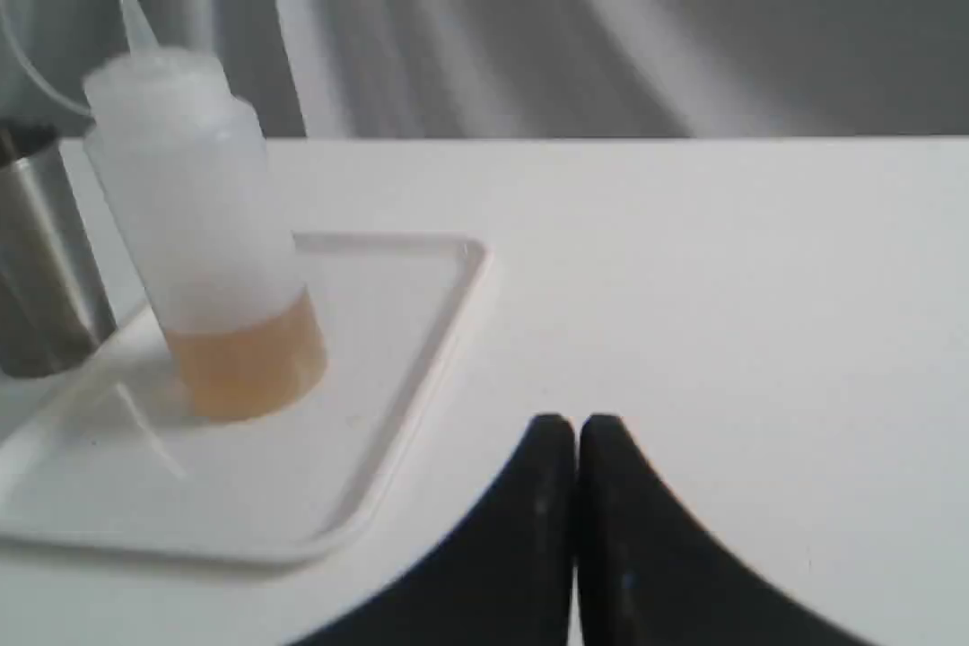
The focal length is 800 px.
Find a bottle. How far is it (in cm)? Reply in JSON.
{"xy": [175, 142], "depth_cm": 31.7}
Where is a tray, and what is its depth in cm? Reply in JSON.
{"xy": [131, 478], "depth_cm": 36.2}
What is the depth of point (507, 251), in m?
0.522
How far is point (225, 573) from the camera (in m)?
0.318
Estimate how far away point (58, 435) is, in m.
0.387
